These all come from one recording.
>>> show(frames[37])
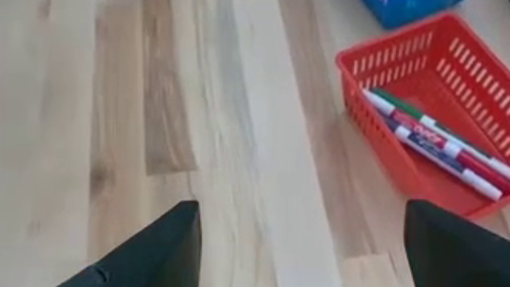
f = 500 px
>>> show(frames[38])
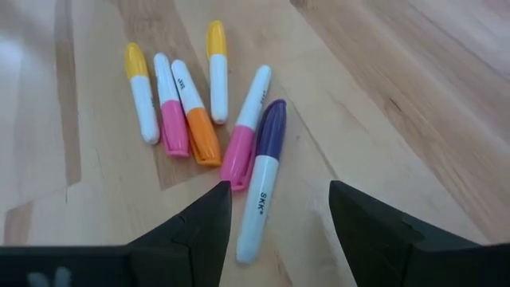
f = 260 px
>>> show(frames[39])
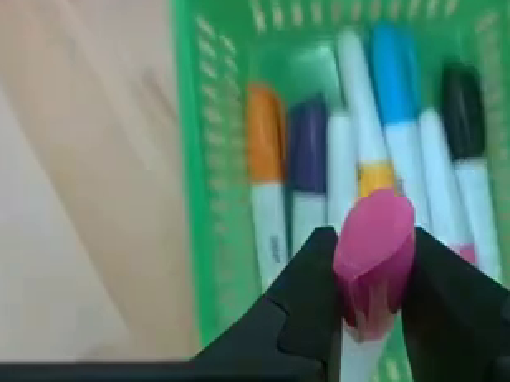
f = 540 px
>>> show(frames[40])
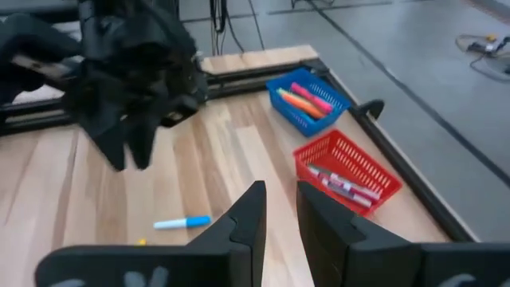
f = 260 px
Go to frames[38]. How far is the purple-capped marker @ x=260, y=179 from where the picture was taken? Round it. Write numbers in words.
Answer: thirteen centimetres
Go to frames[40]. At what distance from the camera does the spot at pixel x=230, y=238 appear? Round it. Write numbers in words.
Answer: six centimetres
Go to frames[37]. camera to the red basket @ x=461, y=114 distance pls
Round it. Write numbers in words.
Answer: forty-one centimetres
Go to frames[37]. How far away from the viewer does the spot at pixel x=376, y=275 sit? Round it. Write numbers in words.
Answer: thirty-five centimetres
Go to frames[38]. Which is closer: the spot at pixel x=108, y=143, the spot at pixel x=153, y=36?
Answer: the spot at pixel x=108, y=143
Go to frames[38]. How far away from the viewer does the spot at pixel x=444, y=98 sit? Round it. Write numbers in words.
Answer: fifteen centimetres
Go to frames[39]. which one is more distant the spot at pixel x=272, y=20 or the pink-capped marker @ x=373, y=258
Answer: the spot at pixel x=272, y=20
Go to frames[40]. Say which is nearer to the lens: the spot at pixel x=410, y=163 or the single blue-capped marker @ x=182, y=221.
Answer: the single blue-capped marker @ x=182, y=221
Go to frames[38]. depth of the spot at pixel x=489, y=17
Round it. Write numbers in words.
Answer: eighteen centimetres
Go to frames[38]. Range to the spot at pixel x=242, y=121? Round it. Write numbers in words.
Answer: fourteen centimetres
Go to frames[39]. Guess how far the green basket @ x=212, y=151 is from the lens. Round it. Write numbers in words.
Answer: seventeen centimetres
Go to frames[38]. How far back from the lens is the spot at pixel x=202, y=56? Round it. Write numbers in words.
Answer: nineteen centimetres
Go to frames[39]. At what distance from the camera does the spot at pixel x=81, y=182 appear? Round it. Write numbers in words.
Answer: twenty-two centimetres
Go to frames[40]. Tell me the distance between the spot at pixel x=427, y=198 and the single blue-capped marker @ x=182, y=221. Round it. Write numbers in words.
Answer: forty-two centimetres
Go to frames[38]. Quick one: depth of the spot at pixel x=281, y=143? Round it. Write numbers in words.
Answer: fourteen centimetres
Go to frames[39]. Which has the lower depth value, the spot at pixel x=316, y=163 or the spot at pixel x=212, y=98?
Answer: the spot at pixel x=212, y=98
